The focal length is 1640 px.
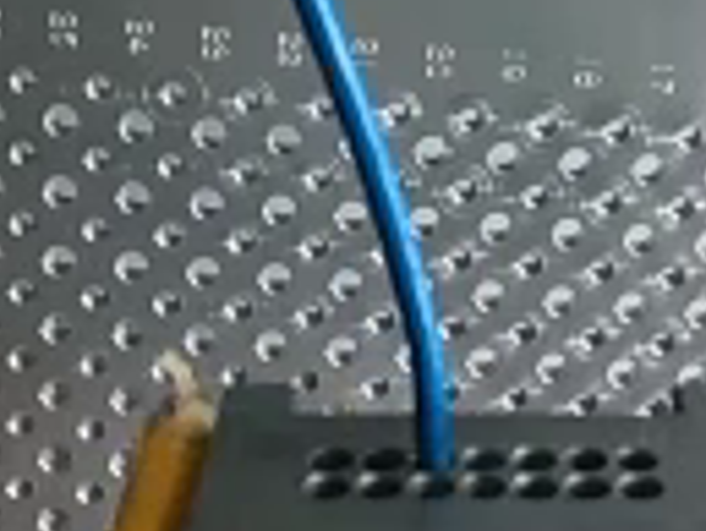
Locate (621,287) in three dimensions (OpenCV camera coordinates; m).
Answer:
(0.075, 0.006, 0.454)

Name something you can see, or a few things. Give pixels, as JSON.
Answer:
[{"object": "cable", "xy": [325, 8]}, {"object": "dark grey connector block", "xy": [473, 500]}]

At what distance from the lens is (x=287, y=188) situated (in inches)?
17.72

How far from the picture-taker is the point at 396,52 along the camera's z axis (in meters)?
0.436

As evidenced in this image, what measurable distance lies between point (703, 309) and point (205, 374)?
0.142 meters

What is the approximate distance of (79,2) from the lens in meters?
0.437

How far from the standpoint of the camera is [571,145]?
0.442 m

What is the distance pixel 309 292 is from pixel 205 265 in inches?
1.17

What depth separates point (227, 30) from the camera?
1.435 ft

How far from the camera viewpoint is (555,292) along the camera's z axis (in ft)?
1.502

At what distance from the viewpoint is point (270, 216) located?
45.5 centimetres

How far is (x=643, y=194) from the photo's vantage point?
44.5cm

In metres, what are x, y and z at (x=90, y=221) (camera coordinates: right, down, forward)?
(-0.072, -0.012, 0.457)
